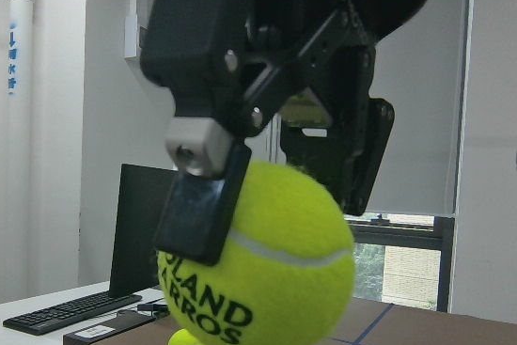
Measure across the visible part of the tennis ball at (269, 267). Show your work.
True span: about 6.6 cm
Edge pixels: (197, 337), (336, 203)
Apparent span = sqrt((336 - 197)^2 + (337 - 203)^2) = 193 px
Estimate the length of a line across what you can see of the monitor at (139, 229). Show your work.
True span: about 31.6 cm
Edge pixels: (131, 292), (149, 167)
Apparent span = sqrt((149 - 131)^2 + (292 - 167)^2) = 126 px
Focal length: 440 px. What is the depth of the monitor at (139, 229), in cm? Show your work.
Distance = focal length * true span / apparent span = 440 * 31.6 / 126 = 110.3 cm
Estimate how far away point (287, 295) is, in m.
0.136
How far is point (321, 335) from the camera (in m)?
0.147
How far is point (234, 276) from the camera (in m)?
0.136
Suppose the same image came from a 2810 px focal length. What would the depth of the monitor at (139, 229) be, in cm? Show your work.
Distance = focal length * true span / apparent span = 2810 * 31.6 / 126 = 704.7 cm
